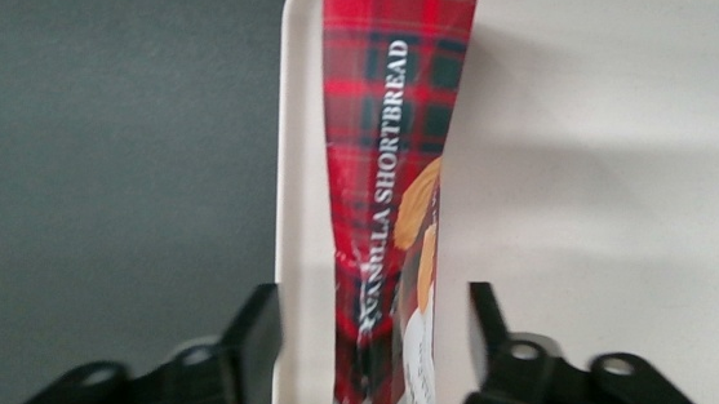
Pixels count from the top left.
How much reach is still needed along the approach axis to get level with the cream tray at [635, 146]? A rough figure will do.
8 centimetres ahead.

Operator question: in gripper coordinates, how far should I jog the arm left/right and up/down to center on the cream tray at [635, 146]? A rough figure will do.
The sideways and vertical offset from the gripper's axis to the cream tray at [635, 146] is 12 centimetres to the right and 4 centimetres up.

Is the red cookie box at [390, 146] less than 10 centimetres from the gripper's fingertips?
Yes

